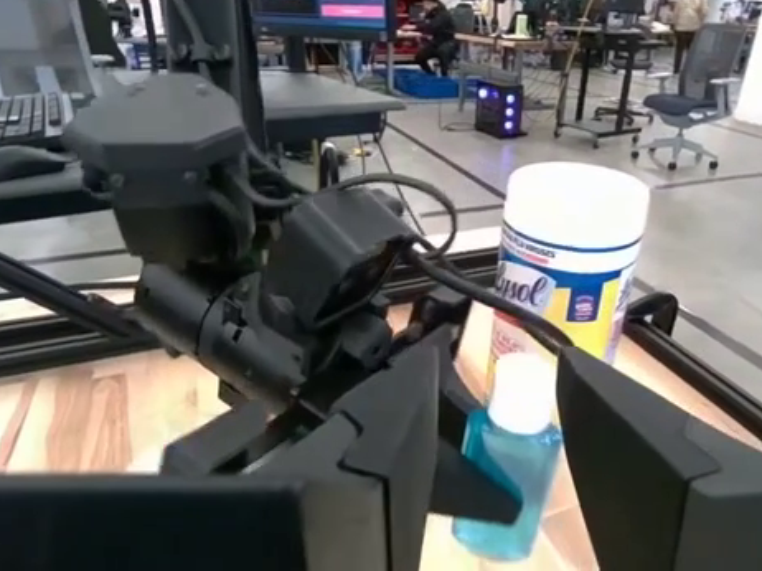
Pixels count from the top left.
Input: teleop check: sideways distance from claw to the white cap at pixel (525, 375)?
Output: I'd say 1.8 cm to the right.
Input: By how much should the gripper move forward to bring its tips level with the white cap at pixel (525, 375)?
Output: It's 7.6 cm.
